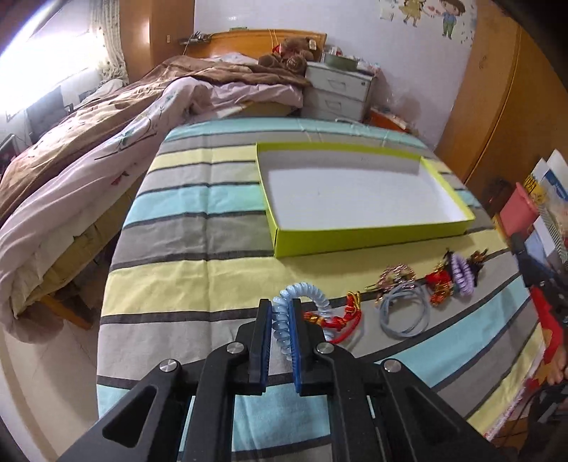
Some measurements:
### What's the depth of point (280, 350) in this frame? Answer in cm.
14.0 cm

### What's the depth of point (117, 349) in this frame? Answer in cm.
11.7 cm

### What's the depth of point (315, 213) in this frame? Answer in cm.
22.1 cm

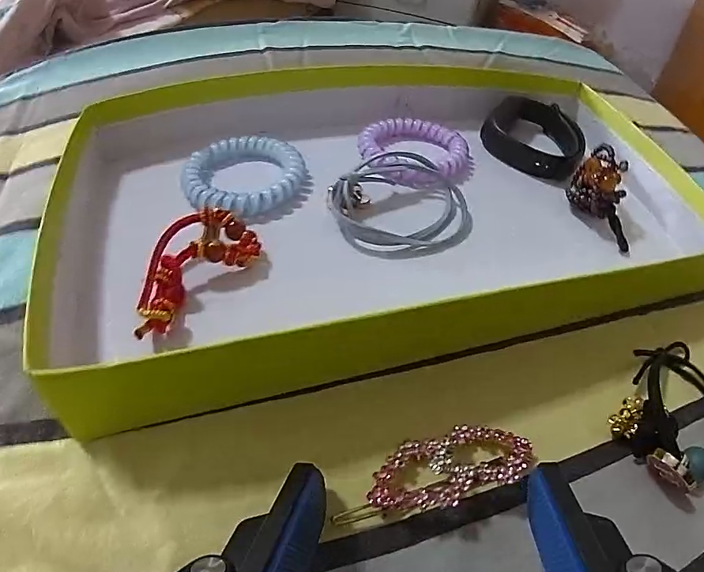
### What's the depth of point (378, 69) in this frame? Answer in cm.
23.2 cm

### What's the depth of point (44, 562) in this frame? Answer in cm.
9.7 cm

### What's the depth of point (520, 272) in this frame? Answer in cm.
18.2 cm

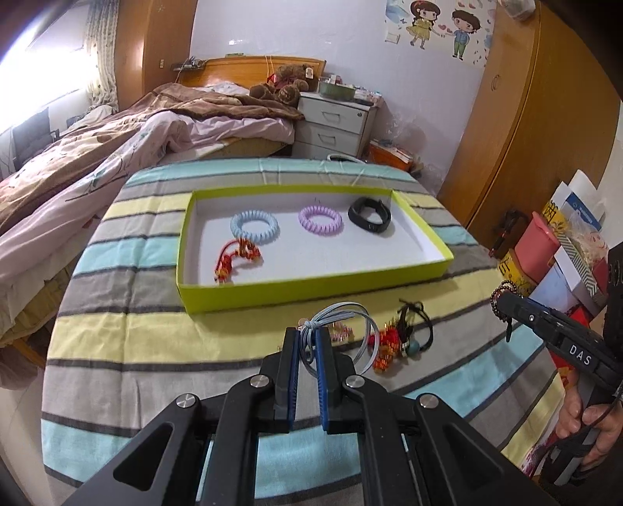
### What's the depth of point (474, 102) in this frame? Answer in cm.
99.8 cm

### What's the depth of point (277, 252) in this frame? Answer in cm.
24.1 cm

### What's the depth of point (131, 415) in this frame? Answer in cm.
10.9 cm

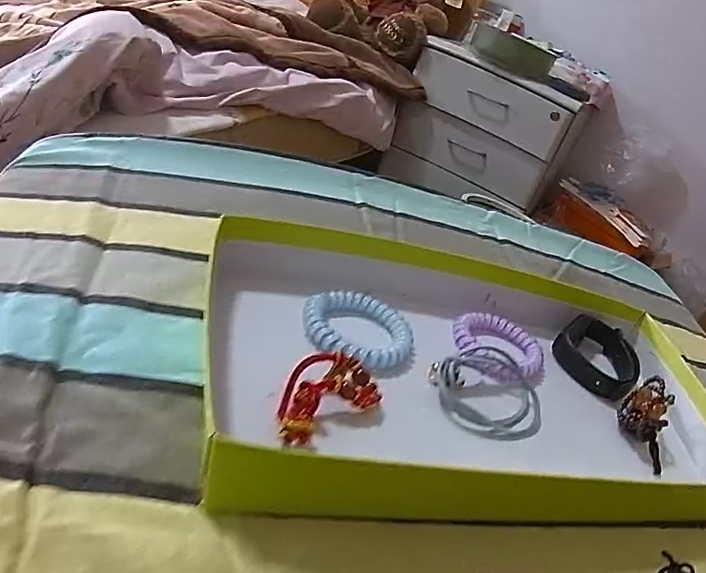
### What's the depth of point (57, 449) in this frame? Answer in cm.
16.7 cm

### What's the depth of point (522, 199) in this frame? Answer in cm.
134.3 cm

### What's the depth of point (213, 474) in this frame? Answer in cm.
15.9 cm

